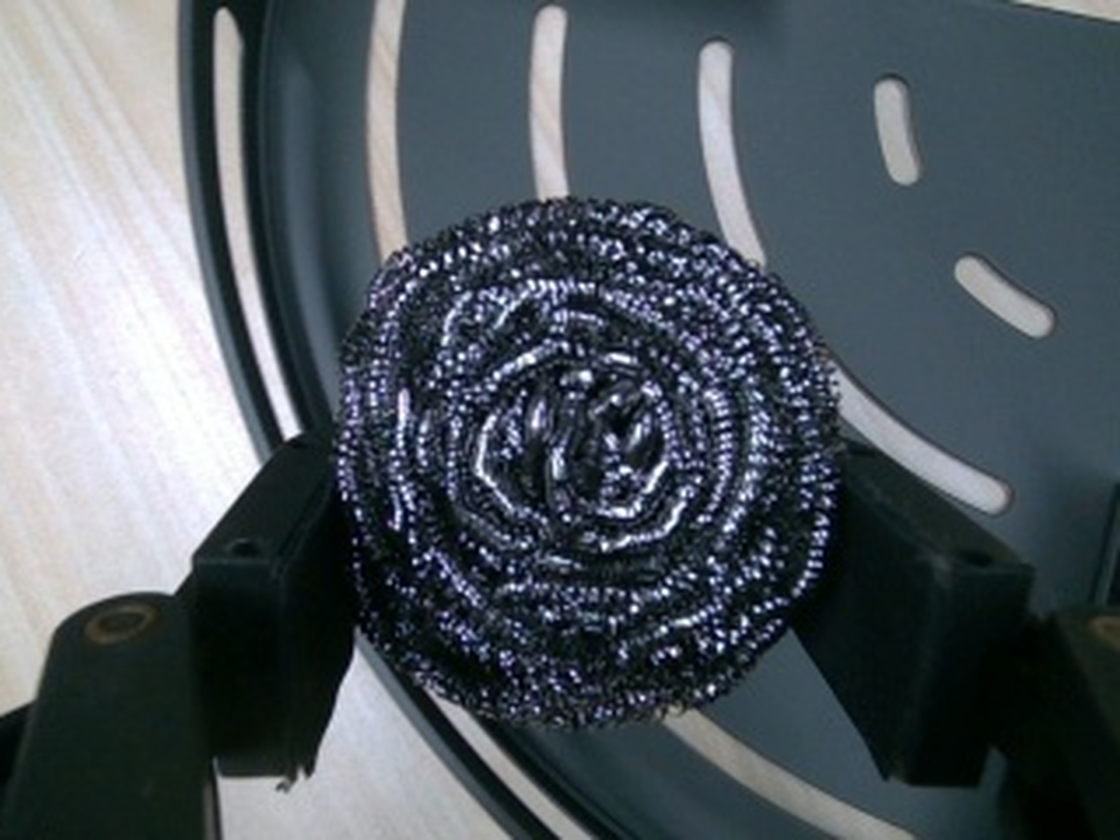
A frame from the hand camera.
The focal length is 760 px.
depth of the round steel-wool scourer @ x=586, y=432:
6.7 cm
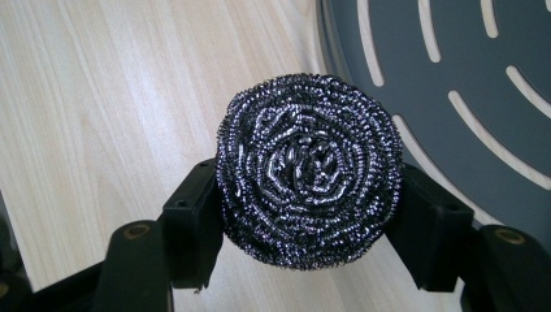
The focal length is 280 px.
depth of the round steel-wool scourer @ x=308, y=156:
6.9 cm
